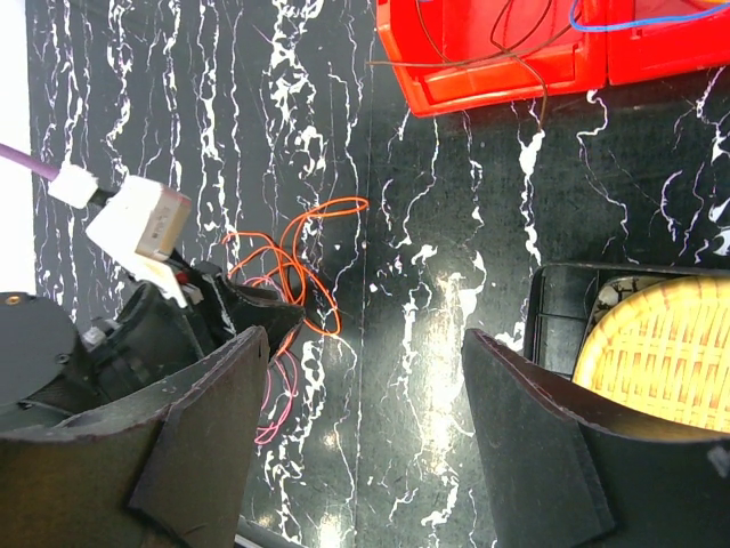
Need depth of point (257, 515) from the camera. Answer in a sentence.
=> Point (257, 515) sits 45.6cm from the camera.
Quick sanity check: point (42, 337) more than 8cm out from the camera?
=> yes
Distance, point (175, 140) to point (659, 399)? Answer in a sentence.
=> The estimated distance from point (659, 399) to point (175, 140) is 49.3cm.
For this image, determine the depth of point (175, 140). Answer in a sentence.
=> Relative to the camera, point (175, 140) sits at a depth of 48.5cm.
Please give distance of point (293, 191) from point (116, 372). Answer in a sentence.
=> Point (293, 191) and point (116, 372) sit about 21.6cm from each other.
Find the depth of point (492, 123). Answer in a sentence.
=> Along the camera's viewing axis, point (492, 123) is 31.0cm out.
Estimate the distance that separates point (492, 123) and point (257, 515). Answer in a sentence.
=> Point (257, 515) lies at a distance from point (492, 123) of about 43.0cm.
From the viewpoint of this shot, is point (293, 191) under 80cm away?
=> yes
